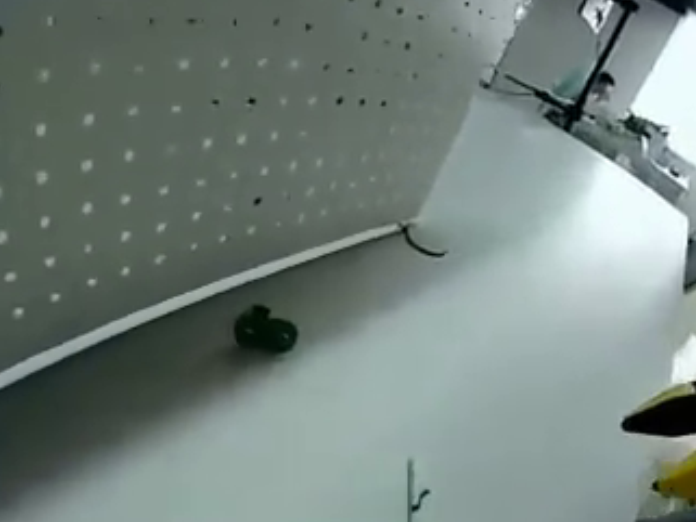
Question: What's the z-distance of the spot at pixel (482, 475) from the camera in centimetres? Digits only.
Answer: 27.5

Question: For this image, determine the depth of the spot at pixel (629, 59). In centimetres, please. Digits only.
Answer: 441.3

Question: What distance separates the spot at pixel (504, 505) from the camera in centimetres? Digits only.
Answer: 25.8

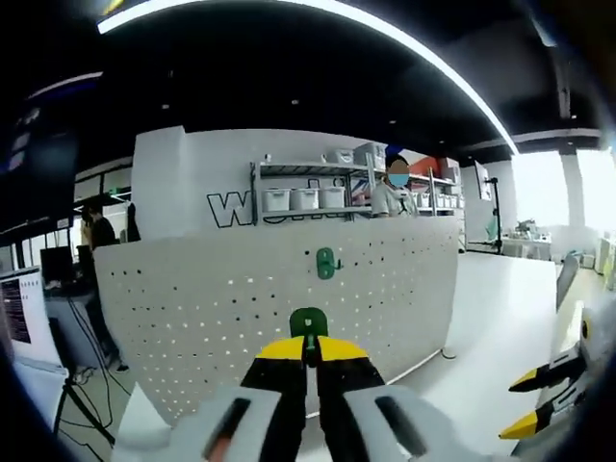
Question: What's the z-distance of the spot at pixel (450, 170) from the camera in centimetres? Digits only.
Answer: 362.4

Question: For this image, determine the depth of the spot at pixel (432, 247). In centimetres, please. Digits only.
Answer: 36.5

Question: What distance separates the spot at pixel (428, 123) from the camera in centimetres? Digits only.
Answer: 270.9

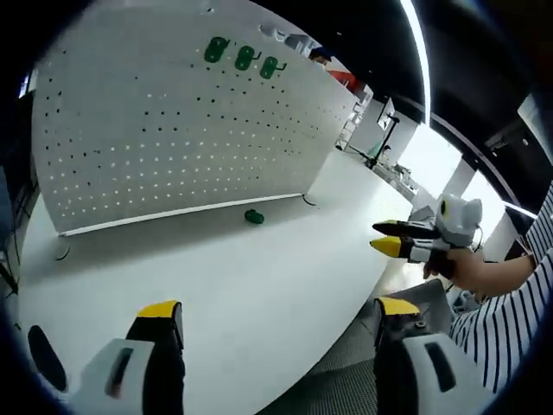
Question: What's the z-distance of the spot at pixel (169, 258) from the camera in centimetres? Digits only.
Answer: 26.2

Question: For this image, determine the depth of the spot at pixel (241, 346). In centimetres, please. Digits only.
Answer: 20.2

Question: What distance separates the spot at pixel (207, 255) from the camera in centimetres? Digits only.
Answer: 29.9

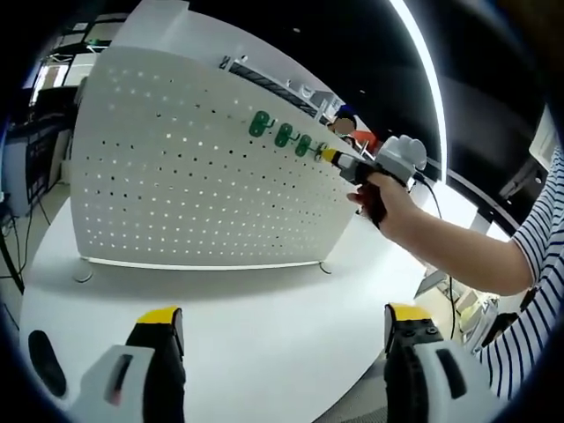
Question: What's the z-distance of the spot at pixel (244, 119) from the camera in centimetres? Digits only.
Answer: 25.3

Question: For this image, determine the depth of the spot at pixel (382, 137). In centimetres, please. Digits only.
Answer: 410.2

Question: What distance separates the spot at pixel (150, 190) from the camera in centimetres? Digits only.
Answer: 23.2

